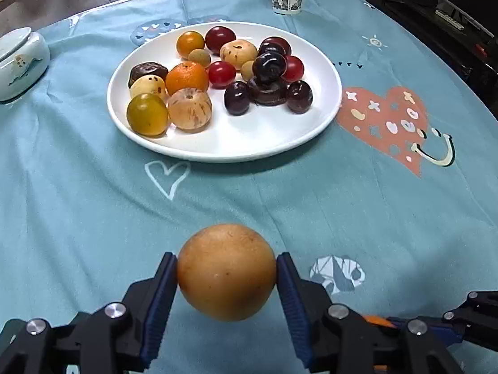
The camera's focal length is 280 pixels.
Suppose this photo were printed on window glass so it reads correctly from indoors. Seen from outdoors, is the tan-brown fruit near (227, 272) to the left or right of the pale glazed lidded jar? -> Left.
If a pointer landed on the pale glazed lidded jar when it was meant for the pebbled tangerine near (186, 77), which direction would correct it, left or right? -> Right.
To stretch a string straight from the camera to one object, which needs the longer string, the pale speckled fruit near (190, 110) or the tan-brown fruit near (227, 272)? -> The pale speckled fruit.
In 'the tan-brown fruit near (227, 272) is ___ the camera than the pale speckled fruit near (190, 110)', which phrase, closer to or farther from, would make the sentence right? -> Closer to.
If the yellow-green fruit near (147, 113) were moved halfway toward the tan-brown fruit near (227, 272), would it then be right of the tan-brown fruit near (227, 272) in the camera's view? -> No.
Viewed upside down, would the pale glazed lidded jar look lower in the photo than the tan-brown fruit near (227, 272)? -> Yes.
